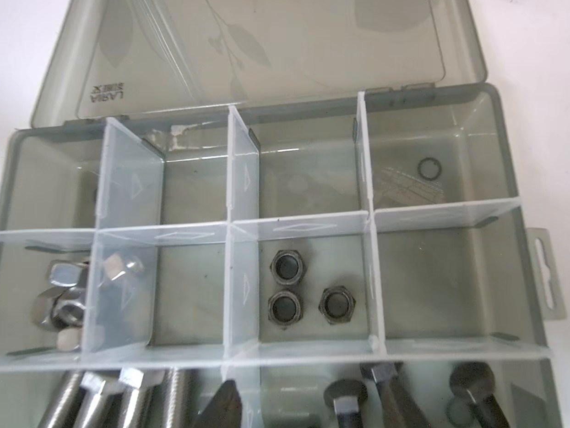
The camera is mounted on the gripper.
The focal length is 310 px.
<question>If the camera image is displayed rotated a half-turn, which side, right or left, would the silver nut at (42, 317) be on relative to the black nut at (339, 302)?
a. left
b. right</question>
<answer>b. right</answer>
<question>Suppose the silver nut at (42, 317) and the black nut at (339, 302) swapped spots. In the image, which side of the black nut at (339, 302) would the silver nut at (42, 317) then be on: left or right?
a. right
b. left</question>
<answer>a. right</answer>
